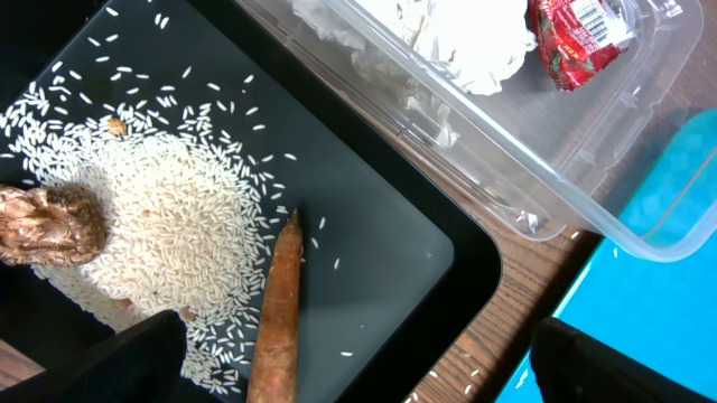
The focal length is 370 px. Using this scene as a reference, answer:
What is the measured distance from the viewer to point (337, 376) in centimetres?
22.7

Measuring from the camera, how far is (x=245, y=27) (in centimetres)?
20.5

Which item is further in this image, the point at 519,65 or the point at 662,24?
the point at 662,24

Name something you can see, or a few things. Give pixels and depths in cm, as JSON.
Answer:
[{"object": "black tray", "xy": [381, 225], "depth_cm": 22.3}, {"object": "tub", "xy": [583, 202], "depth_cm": 12.3}, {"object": "rice", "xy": [169, 246], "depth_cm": 20.6}]

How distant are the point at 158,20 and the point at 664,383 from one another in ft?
0.830

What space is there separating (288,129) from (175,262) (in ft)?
0.329

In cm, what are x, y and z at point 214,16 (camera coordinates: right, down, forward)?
(-8.2, -10.5, 20.4)

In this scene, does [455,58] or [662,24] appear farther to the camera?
[662,24]

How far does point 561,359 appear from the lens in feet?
0.269

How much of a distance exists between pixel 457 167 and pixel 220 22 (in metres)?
0.161

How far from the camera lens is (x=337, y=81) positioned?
21.3cm

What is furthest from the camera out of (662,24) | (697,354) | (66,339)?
(697,354)

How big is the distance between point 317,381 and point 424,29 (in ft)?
0.690

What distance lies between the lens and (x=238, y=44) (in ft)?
0.678

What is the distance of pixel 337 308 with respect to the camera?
8.80 inches

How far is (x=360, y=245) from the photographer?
8.76 inches

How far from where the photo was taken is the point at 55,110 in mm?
197

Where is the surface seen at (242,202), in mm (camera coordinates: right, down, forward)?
(-68, 0, 211)
